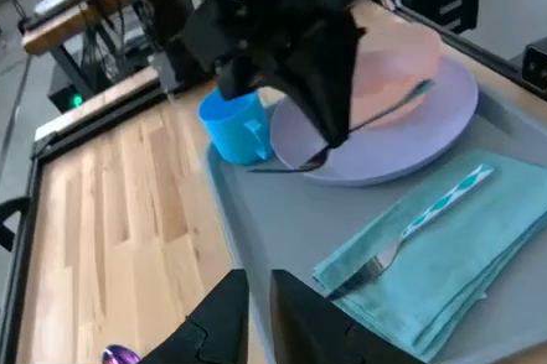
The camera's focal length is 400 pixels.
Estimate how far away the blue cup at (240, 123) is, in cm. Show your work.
True size ≈ 7.7 cm
Endpoints: (212, 138), (264, 112)
Size in pixels = √((264 − 212)² + (138 − 112)²) = 58 px
Depth = focal length × true size ÷ size in pixels = 400 × 7.7 ÷ 58 = 53.1 cm
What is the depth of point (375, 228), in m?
0.425
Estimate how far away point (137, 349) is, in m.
0.463
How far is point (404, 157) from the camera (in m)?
0.467
